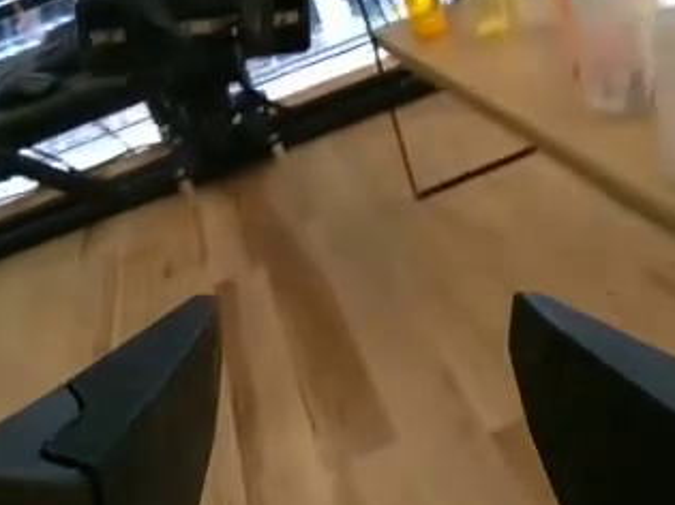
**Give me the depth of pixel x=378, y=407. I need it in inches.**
approx. 16.0 in

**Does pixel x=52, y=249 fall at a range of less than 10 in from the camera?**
no

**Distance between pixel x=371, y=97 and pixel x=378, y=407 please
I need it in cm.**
approx. 45.2 cm

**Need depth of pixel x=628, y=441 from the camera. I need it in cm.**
approx. 7.7 cm

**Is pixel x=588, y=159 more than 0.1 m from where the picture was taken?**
yes

